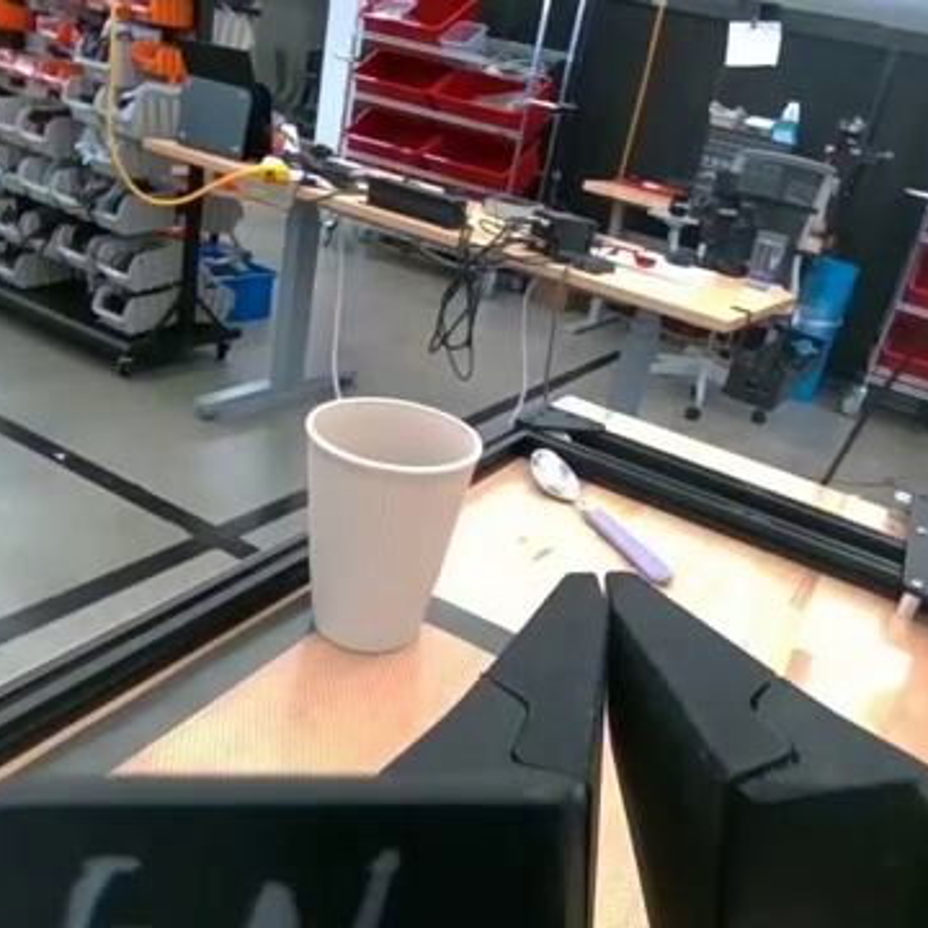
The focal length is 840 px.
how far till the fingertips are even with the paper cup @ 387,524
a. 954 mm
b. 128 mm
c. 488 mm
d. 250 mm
d
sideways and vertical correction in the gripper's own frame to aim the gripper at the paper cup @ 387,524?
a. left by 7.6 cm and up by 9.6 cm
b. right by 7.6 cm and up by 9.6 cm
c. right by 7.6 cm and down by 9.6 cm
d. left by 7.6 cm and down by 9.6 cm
d
